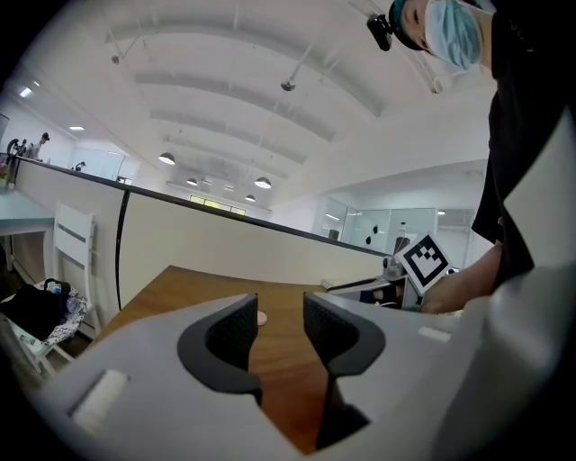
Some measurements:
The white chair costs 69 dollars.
Prompt: Who is nearer to the camera, the point at column 262, row 318 or point column 178, row 186?
Response: The point at column 262, row 318.

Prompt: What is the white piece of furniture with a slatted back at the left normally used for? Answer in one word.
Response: Sitting

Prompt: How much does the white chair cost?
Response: The white chair costs 69 dollars.

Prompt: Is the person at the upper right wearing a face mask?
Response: Yes, the person is wearing a face mask.

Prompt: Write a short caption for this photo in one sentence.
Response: A gripper with dark, curved fingers reaches over a brown wooden tabletop in a bright white room.

